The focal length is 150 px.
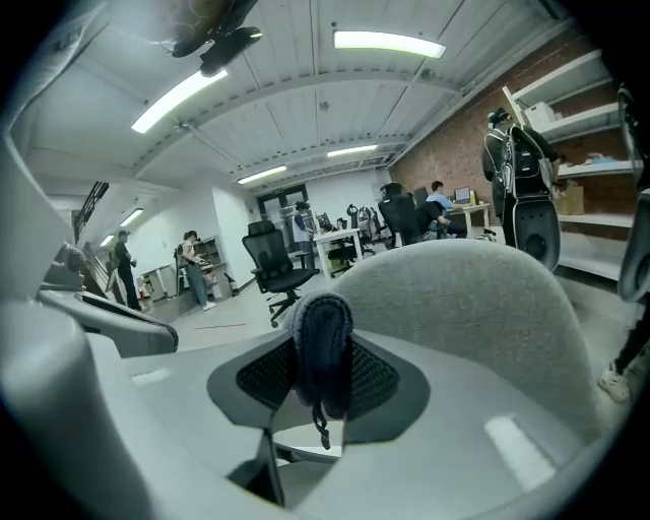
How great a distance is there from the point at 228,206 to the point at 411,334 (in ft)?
13.024

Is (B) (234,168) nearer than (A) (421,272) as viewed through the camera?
No

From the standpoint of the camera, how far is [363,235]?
336.4cm

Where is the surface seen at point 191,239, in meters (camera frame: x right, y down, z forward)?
(-2.211, -0.281, 2.101)

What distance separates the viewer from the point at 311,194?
4563mm

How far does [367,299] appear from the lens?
17.4 centimetres

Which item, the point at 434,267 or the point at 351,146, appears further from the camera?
the point at 351,146

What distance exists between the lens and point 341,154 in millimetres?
3773

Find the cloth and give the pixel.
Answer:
(321,349)

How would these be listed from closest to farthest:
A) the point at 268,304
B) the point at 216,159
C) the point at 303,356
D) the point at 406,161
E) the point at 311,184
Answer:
the point at 303,356 → the point at 268,304 → the point at 216,159 → the point at 406,161 → the point at 311,184

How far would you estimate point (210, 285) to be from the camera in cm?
255.1

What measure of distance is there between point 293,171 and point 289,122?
5.867ft

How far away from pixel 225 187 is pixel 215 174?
0.409 metres

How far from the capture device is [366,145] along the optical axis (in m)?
2.924

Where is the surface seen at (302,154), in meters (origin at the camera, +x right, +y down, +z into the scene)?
(-0.494, -2.347, 3.173)

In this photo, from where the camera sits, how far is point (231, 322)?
5.545 feet

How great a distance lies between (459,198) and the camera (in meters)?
2.007

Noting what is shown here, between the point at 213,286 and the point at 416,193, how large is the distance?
4741 mm
